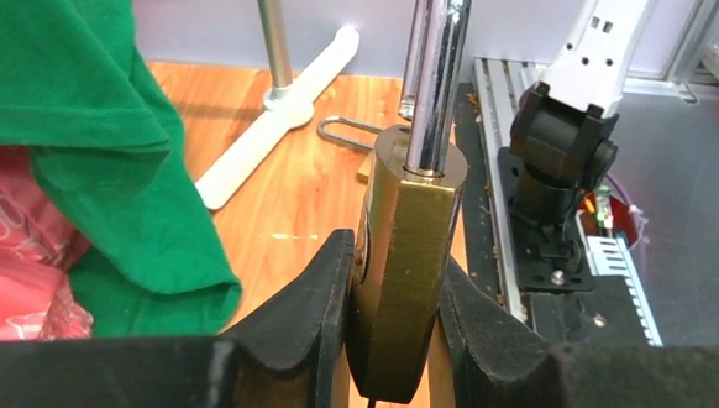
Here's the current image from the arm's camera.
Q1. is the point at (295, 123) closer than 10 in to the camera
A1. No.

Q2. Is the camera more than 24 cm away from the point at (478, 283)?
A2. No.

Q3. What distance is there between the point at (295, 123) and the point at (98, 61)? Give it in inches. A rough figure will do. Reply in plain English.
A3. The direct distance between the point at (295, 123) and the point at (98, 61) works out to 14 in.

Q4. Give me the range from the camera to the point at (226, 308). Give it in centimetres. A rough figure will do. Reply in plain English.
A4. In this image, the depth of the point at (226, 308) is roughly 45 cm.

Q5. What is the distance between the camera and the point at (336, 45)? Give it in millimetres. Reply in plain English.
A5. Relative to the camera, the point at (336, 45) sits at a depth of 726 mm.

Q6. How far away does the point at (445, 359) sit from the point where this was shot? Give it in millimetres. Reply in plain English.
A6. The point at (445, 359) lies at roughly 90 mm from the camera.

